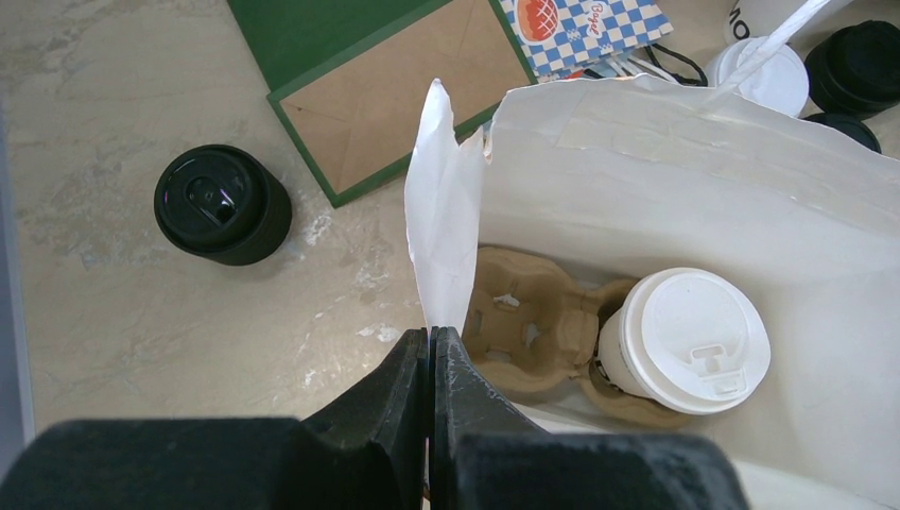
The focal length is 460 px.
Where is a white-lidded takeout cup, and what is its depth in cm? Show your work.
Pixel: (690, 341)
Edges: (617, 313), (768, 370)
Size in pixels = sqrt((768 - 617)^2 + (370 - 313)^2) = 161 px
True size ≈ 9.2 cm
Distance from the camera = focal length * true size / size in pixels = 460 * 9.2 / 161 = 26.3 cm
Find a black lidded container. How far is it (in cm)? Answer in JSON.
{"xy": [223, 204], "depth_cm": 33.7}
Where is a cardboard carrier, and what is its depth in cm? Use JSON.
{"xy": [525, 320], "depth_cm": 35.2}
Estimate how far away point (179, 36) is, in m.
0.43
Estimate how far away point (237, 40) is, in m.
0.43
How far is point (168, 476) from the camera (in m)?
0.03
